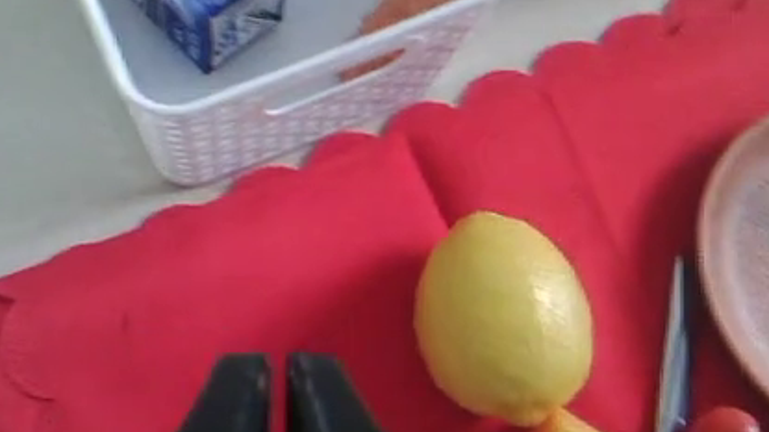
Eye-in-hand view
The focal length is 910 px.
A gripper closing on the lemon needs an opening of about 6 centimetres.
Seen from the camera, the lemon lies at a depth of 29 centimetres.
